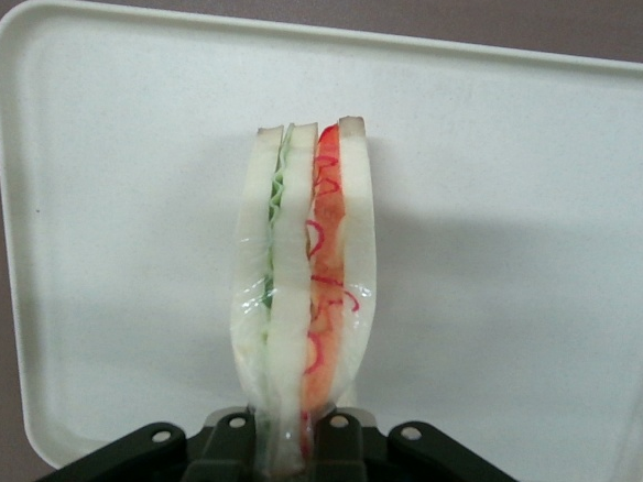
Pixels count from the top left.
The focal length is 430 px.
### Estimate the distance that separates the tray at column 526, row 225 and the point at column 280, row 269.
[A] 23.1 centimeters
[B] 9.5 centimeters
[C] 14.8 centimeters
C

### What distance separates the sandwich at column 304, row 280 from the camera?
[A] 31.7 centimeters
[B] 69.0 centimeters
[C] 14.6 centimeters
C

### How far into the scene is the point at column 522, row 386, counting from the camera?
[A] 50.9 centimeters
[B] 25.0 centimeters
B

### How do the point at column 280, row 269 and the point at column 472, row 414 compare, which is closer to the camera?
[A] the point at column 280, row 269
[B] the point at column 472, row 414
A

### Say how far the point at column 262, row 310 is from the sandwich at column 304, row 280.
1.8 centimeters

